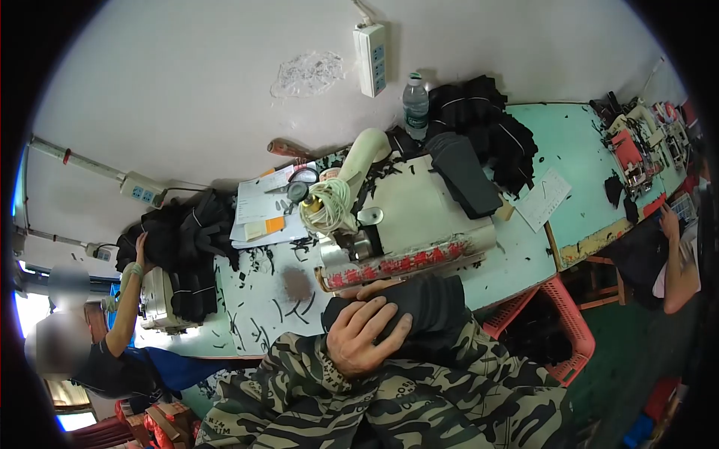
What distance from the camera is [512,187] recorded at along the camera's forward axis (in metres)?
0.524

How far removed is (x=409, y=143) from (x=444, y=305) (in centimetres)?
46.2

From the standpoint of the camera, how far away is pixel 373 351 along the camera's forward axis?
254 mm

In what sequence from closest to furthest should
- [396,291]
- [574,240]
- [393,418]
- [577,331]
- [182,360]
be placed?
[393,418] → [396,291] → [574,240] → [182,360] → [577,331]

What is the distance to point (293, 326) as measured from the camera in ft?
1.924

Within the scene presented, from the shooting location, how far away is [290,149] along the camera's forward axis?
571 mm

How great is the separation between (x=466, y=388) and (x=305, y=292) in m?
0.468

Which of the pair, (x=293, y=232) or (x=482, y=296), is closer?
(x=482, y=296)

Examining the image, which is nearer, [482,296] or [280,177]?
[482,296]

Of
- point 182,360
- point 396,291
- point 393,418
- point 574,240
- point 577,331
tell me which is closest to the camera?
point 393,418

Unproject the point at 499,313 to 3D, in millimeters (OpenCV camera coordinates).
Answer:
(727, 383, 1058)

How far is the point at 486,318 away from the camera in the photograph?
3.827 feet

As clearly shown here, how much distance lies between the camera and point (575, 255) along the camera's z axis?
0.456 meters

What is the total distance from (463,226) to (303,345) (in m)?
0.348

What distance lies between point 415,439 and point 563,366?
1472 mm

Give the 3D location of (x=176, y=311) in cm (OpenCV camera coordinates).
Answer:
(-66.0, 24.0, 56.9)

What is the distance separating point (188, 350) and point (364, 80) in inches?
42.44

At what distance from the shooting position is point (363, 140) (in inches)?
13.54

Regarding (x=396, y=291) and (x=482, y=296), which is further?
(x=482, y=296)

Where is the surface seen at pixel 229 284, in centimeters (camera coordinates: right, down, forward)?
(-44.7, 13.6, 65.0)

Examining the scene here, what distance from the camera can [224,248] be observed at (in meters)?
0.619

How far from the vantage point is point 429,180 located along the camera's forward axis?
17.13 inches

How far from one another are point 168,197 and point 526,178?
106.7cm
